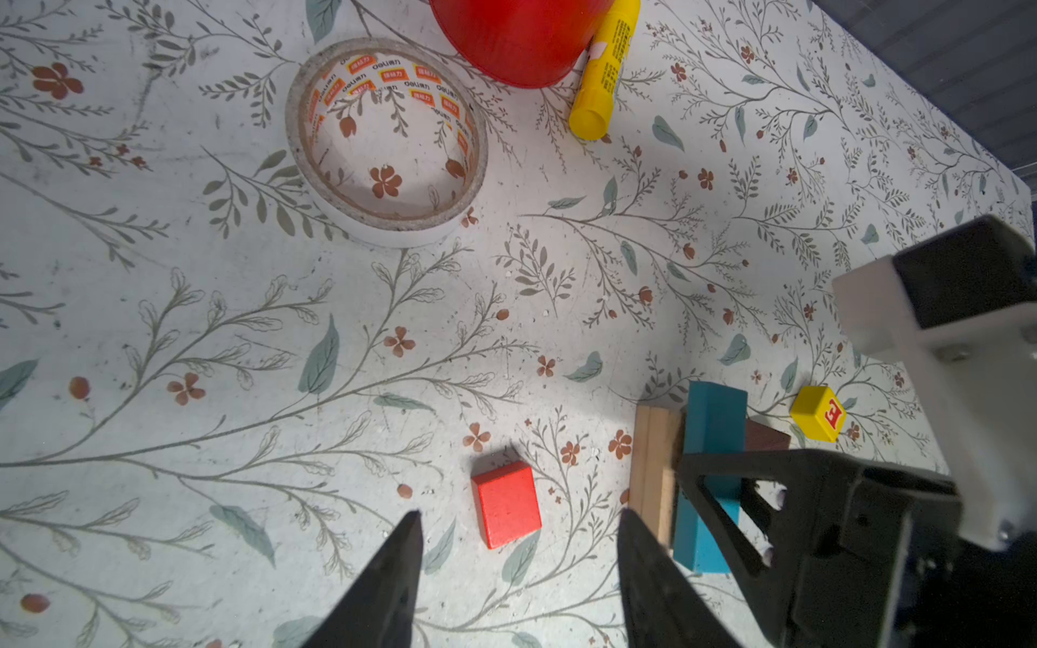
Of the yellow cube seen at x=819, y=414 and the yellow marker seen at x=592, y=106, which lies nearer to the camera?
The yellow marker

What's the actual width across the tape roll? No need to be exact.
Approx. 89 mm

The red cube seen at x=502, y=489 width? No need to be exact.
Approx. 31 mm

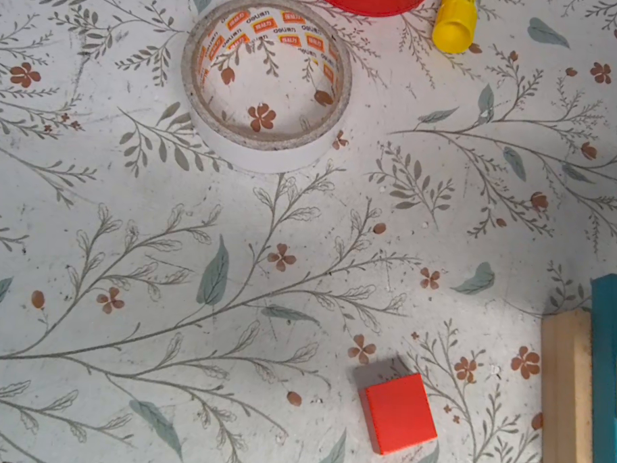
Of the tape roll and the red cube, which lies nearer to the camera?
The red cube

